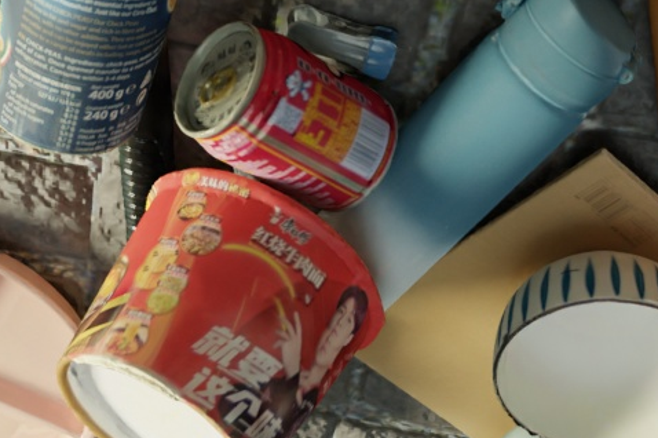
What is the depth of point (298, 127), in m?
0.581
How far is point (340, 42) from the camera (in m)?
0.619
